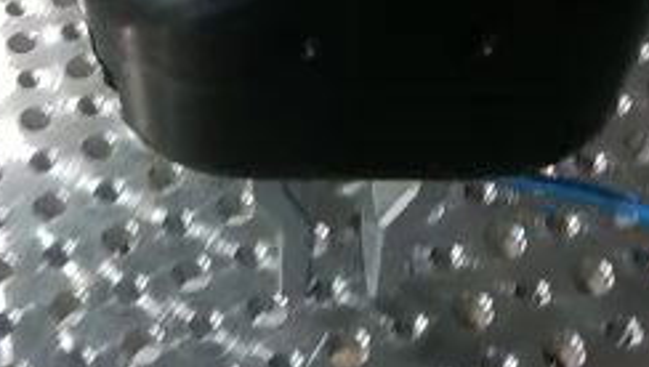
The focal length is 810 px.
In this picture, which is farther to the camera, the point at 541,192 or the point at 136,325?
the point at 541,192

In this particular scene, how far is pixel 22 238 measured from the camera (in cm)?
18.9

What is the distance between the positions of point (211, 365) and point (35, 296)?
0.045 m

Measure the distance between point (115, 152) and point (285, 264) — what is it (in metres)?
0.057

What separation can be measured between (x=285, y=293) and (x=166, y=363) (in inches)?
1.21

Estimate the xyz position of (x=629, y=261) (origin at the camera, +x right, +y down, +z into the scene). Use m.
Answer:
(0.068, 0.018, 0.186)

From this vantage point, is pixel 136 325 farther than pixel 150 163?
No

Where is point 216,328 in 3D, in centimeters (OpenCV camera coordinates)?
(-2.4, 3.2, 17.6)

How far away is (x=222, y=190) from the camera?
197 mm

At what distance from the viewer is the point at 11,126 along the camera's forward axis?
20.9 cm

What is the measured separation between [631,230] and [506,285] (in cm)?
3.3

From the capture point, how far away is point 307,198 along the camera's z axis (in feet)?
0.640

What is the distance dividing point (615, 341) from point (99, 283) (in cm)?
11.4

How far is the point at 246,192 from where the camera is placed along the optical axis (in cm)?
19.7

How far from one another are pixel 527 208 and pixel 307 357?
0.211 feet

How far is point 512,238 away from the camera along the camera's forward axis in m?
0.189

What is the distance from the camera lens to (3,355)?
0.563 feet

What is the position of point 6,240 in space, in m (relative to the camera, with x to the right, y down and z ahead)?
(-0.076, 0.014, 0.189)

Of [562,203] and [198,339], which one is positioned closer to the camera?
[198,339]

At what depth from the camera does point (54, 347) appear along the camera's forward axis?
0.567 ft

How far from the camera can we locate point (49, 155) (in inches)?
8.01
